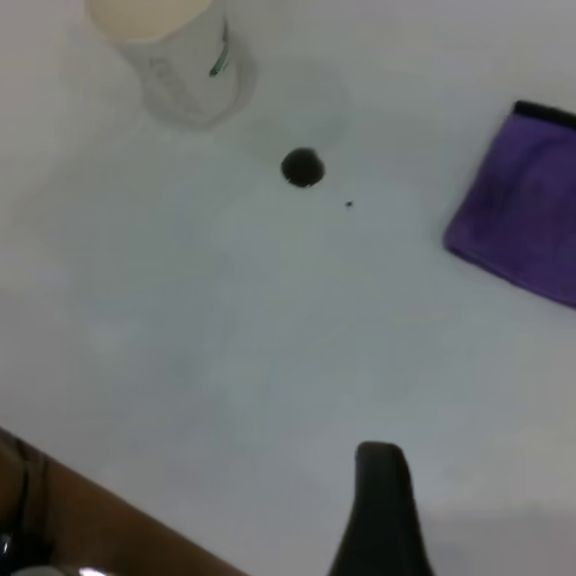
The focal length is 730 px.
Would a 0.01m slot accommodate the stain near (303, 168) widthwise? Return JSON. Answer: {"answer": false}
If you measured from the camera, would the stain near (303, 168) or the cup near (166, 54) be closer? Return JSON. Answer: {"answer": "cup"}
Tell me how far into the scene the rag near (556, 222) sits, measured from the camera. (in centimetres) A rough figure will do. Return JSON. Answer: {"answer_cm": 47}
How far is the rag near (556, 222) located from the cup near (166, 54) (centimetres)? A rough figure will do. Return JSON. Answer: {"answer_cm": 27}
